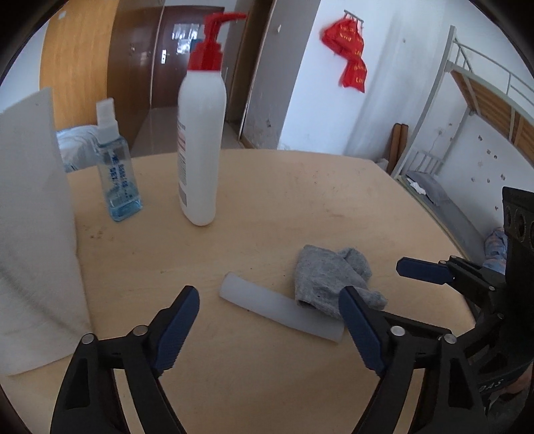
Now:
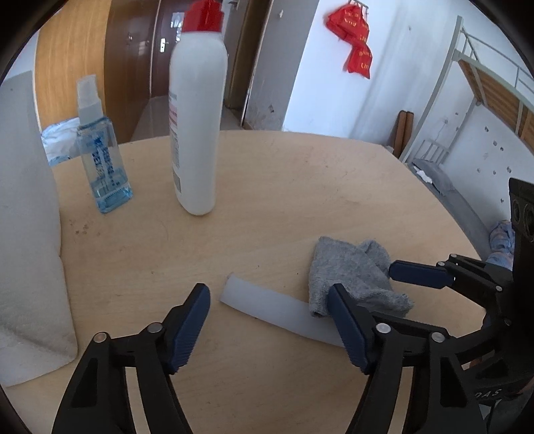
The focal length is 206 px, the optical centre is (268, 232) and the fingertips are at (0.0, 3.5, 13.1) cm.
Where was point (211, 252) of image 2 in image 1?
[212, 256]
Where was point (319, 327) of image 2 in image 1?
[303, 319]
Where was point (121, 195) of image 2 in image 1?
[133, 206]
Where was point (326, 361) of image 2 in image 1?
[310, 348]
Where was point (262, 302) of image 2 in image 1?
[254, 297]
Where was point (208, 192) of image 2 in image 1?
[210, 206]
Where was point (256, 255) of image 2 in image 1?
[250, 258]
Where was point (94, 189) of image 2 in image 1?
[108, 199]
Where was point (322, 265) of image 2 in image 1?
[306, 266]
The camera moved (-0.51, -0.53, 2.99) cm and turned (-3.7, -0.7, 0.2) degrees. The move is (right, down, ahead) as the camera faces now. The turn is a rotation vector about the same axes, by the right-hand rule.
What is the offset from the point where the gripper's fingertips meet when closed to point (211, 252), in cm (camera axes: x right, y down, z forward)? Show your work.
In image 1: (212, 256)
Lens distortion: small
Without the rotation = (212, 256) rotated by (3.7, 0.7, -0.2) degrees = (215, 243)
Shift in y = 243 - 252 = -9 px, too small to triangulate
Depth by eye: about 15.6 cm
Right of the camera: about -4.5 cm
Down from the camera: about 1.6 cm
From the fingertips = (right, down, depth) - fingertips = (-4.5, 1.6, 15.6) - (0.0, 3.5, 13.1) = (-4.5, -1.9, 2.5) cm
Is that point where the fingertips would close? no
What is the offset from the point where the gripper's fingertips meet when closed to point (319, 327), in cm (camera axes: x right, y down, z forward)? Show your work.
In image 1: (303, 319)
Lens distortion: too large to triangulate
Depth by eye: about 12.7 cm
Right of the camera: about 3.5 cm
Down from the camera: about 6.4 cm
From the fingertips = (right, down, depth) - fingertips = (3.5, 6.4, 12.7) - (0.0, 3.5, 13.1) = (3.5, 2.9, -0.4) cm
Is that point where the fingertips would close? no
